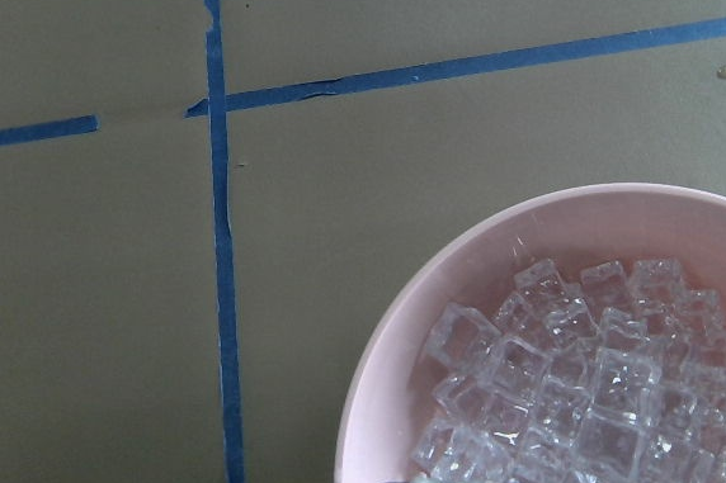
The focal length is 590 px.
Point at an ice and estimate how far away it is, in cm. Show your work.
Location: (461, 337)
Opposite edges: (444, 364), (479, 311)
Size in the image = sqrt((479 - 444)^2 + (364 - 311)^2) = 64 px
Real size ≈ 2.8 cm
Depth = focal length * real size / size in the image = 590 * 2.8 / 64 = 25.8 cm
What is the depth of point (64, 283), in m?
0.326
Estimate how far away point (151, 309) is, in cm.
31.8
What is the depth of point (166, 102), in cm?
33.9
